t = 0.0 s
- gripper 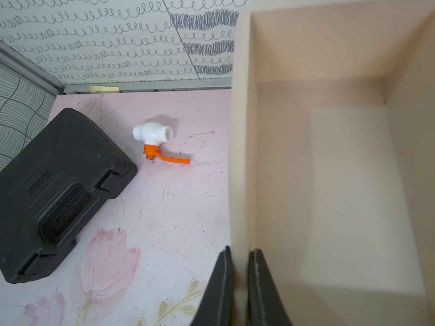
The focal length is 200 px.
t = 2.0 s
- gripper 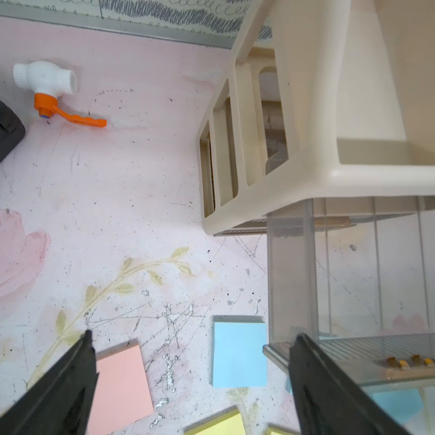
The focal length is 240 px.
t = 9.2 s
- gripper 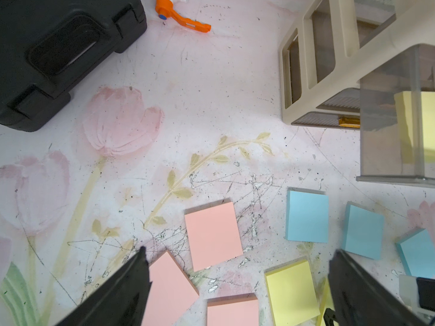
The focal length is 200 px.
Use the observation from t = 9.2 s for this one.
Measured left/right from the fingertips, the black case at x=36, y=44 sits 250 mm to the left.
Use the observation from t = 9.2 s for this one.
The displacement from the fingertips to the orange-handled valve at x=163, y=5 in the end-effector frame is 125 mm to the left, 138 mm up and 333 mm forward.
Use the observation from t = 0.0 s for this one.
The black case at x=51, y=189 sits 398 mm from the gripper's fingertips.
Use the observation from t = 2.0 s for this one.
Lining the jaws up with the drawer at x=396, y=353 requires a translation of 153 mm to the right and 84 mm down.
